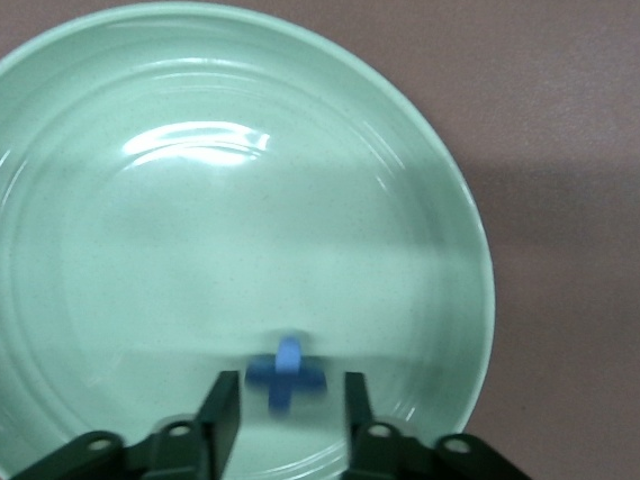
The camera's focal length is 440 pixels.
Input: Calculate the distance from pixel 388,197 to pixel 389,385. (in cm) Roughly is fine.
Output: 7 cm
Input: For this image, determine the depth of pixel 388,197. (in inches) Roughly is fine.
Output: 6 in
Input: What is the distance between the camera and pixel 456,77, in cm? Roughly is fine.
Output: 15 cm
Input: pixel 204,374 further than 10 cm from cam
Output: yes
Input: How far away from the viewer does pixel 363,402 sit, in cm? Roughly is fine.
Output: 14 cm
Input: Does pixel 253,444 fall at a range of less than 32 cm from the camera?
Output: yes
